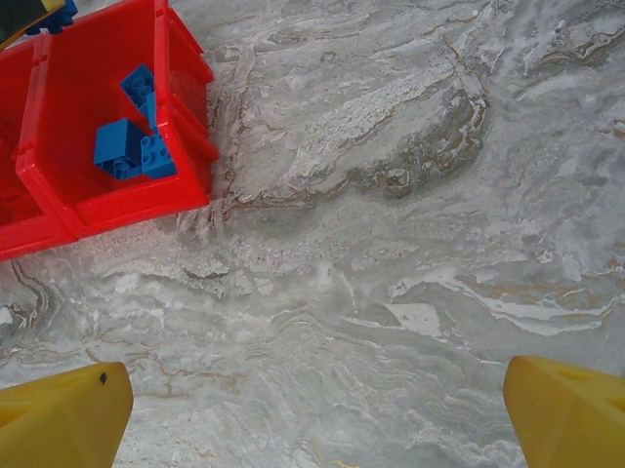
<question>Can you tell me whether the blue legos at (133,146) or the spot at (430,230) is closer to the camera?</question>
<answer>the spot at (430,230)</answer>
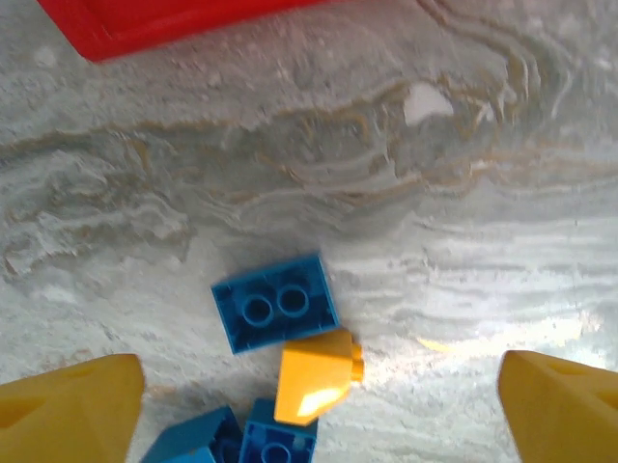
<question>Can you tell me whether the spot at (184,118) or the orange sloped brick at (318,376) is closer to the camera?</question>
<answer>the orange sloped brick at (318,376)</answer>
